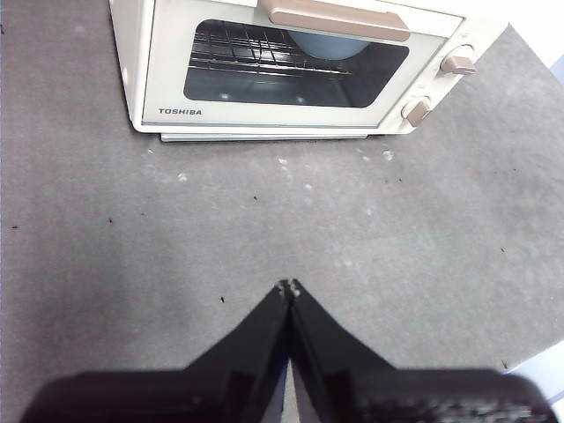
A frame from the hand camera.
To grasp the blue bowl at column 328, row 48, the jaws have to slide right.
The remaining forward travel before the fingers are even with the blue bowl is 12.4 inches.
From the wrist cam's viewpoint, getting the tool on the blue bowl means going up.
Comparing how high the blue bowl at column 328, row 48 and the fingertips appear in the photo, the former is higher.
